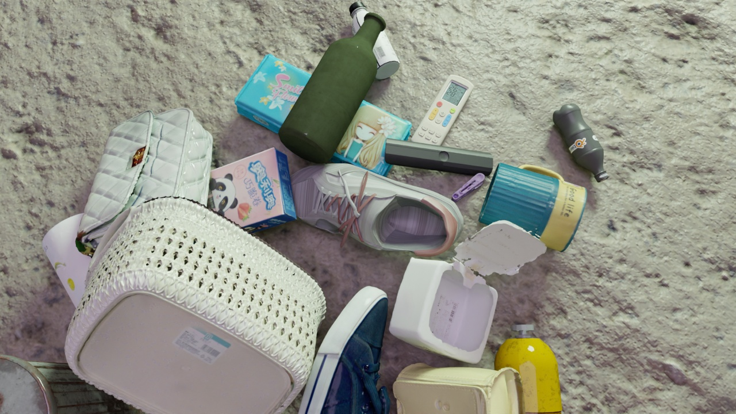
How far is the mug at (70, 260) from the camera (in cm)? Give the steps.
Edge pixels: (59, 222), (76, 306)
True size ≈ 10.4 cm
Size in pixels = √((76 - 59)² + (306 - 222)²) = 86 px
Focal length ≈ 530 px
Depth = focal length · true size / size in pixels = 530 · 10.4 / 86 = 64.1 cm
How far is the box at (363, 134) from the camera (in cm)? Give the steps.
Edge pixels: (238, 93), (391, 167)
True size ≈ 22.9 cm
Size in pixels = √((391 - 238)² + (167 - 93)²) = 170 px
Depth = focal length · true size / size in pixels = 530 · 22.9 / 170 = 71.4 cm
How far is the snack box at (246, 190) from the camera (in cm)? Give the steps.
Edge pixels: (207, 195), (293, 194)
True size ≈ 10.6 cm
Size in pixels = √((293 - 207)² + (195 - 194)²) = 86 px
Depth = focal length · true size / size in pixels = 530 · 10.6 / 86 = 65.3 cm
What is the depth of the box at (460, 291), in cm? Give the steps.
Edge pixels: (503, 220), (425, 349)
True size ≈ 17.0 cm
Size in pixels = √((503 - 425)² + (349 - 220)²) = 151 px
Depth = focal length · true size / size in pixels = 530 · 17.0 / 151 = 59.7 cm
